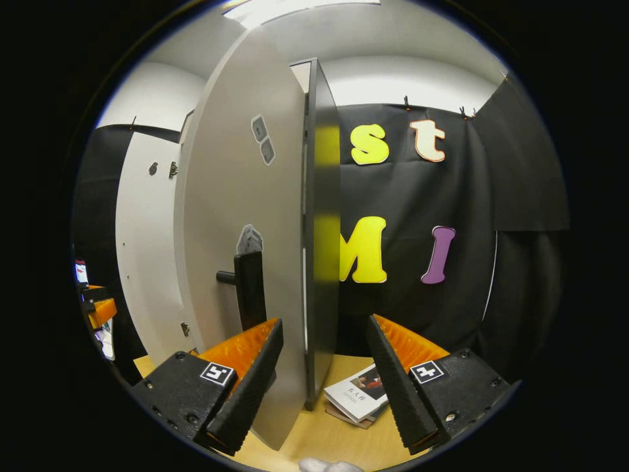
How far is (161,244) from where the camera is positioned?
1.507 ft

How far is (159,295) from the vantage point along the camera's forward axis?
1.400 ft

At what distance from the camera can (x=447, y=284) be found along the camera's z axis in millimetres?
746

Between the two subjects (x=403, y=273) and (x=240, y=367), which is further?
(x=403, y=273)

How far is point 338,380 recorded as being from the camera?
1.507 feet

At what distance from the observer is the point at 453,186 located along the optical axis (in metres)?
0.718

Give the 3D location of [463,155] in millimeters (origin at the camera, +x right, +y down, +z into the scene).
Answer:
(744, -491, 677)

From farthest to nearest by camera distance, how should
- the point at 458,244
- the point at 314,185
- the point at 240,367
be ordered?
1. the point at 458,244
2. the point at 314,185
3. the point at 240,367

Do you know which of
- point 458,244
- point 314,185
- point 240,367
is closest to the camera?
point 240,367

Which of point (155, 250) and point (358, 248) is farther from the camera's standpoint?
point (358, 248)

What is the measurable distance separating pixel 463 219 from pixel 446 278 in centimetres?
33.0

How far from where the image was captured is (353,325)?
86.9 centimetres

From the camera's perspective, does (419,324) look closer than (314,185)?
No

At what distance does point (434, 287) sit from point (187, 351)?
108.1 centimetres

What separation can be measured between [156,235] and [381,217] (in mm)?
850

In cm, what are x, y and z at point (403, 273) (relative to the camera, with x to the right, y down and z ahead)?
(39.2, 18.3, 80.0)

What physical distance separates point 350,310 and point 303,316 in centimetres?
60.6

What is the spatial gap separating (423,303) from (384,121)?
1.032 meters

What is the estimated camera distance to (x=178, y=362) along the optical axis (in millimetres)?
56

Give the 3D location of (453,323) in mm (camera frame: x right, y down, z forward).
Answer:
(725, 498, 728)

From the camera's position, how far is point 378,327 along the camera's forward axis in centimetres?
11.9

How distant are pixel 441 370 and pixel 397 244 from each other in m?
0.807

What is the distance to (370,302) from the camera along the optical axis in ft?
2.763
